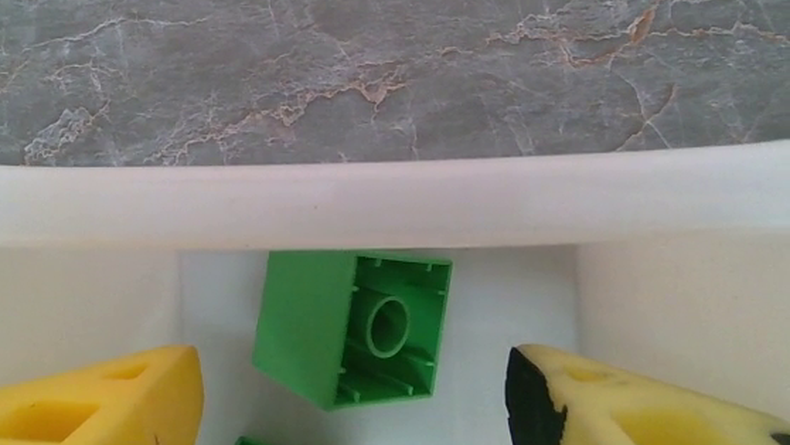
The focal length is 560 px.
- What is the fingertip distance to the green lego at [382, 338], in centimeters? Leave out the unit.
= 2.8
